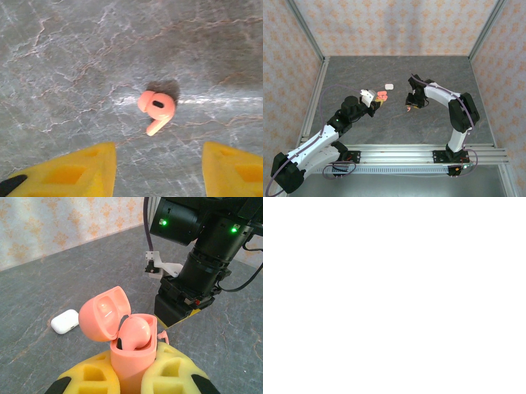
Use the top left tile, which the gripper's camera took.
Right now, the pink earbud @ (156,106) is 30 millimeters from the gripper tips.
